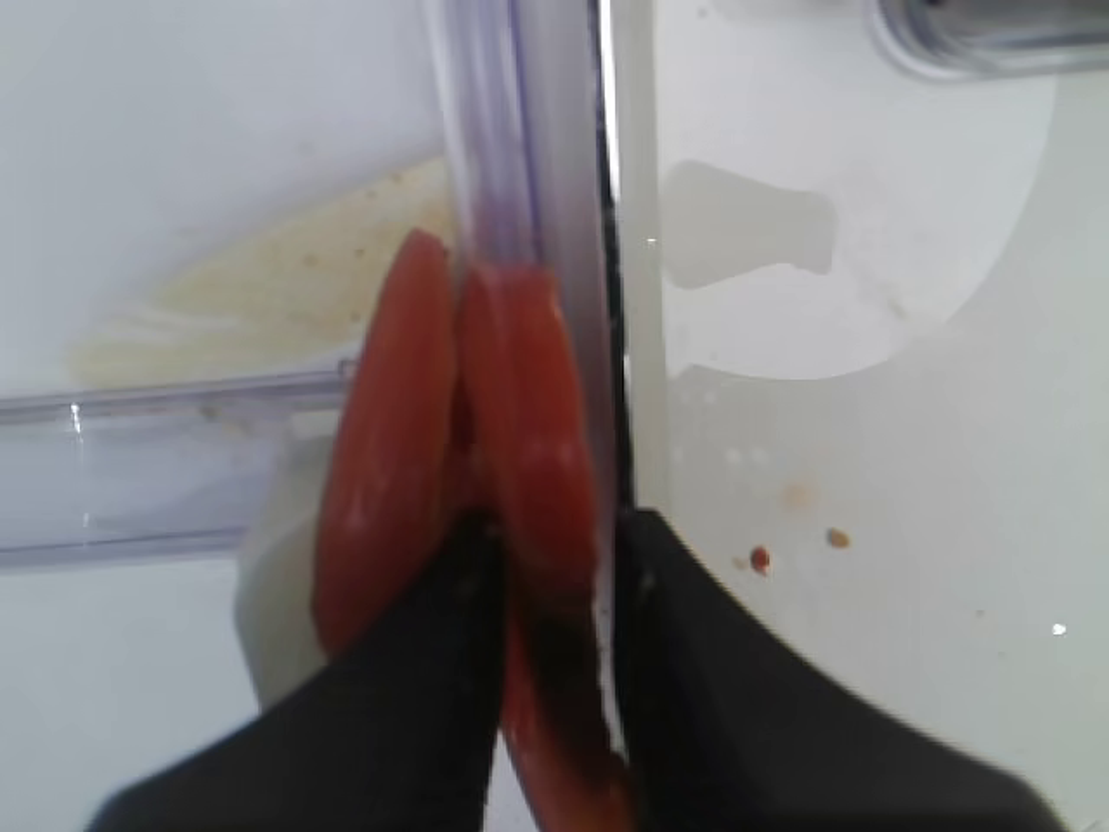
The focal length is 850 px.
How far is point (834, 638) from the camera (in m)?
0.175
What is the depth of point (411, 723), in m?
0.067
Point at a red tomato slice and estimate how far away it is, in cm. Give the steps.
Location: (383, 512)
Edge pixels: (339, 434), (445, 458)
Apparent size = √((445 − 339)² + (458 − 434)²) = 109 px
Real size ≈ 1.3 cm
Distance from the camera = focal length × real size / apparent size = 850 × 1.3 / 109 = 10.1 cm
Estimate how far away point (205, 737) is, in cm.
18.7
